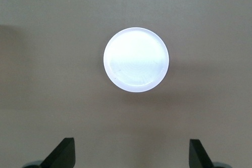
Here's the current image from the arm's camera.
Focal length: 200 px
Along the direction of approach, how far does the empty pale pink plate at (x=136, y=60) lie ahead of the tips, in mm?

412 mm

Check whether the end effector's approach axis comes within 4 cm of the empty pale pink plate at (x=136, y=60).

Nope

